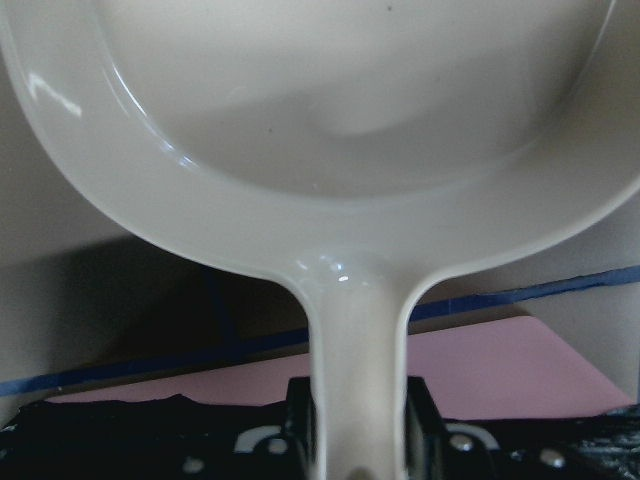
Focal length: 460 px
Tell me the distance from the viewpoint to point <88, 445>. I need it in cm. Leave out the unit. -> 20.9
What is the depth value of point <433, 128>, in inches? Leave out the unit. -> 7.5
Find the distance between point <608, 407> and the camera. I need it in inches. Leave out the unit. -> 7.0
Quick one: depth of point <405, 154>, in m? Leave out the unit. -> 0.192
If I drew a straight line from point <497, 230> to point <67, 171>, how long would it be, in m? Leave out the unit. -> 0.137
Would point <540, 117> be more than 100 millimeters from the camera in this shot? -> yes
